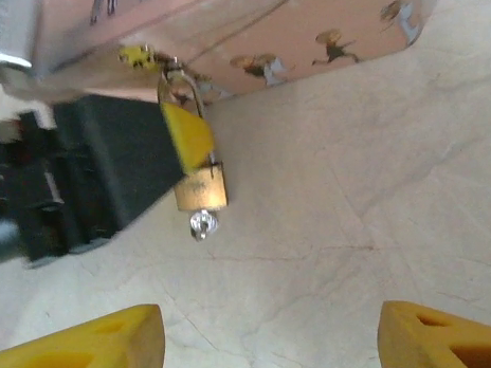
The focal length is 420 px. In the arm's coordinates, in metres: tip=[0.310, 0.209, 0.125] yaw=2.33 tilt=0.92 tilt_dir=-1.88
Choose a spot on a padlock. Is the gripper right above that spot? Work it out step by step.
Padlock: pixel (202, 185)
Where the gripper would land: (404, 313)
Gap right in the image ≈ -0.102 m
Gap up in the image ≈ 0.069 m
Image right, in the arm's axes = (cos(yaw), sin(yaw)) = (cos(2.33), sin(2.33)) = (-0.688, 0.725)
Image up, in the arm's axes = (-sin(yaw), cos(yaw)) = (-0.725, -0.688)
Move = gap right × image right + gap up × image up = -0.102 × (-0.688, 0.725) + 0.069 × (-0.725, -0.688) = (0.020, -0.121) m
Goal = tip + move = (0.310, 0.209) + (0.020, -0.121) = (0.330, 0.088) m
Length of the move = √(0.020² + (-0.121)²) = 0.123 m
Lined up (within 0.02 m)? 0.123 ≥ 0.02, so no
